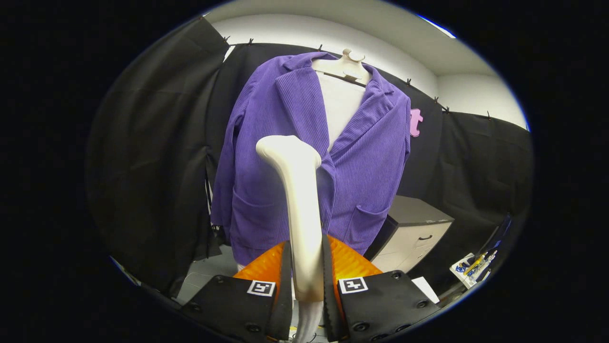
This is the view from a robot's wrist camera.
How far does the camera sit from the white steamer at pixel (297, 200)? 138 mm
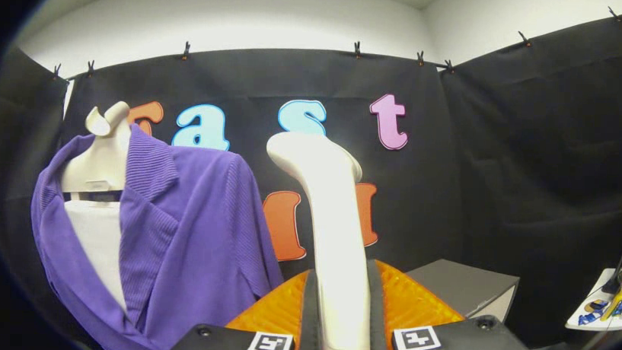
How far does the camera sit from the spot at pixel (317, 64)? 1092 mm
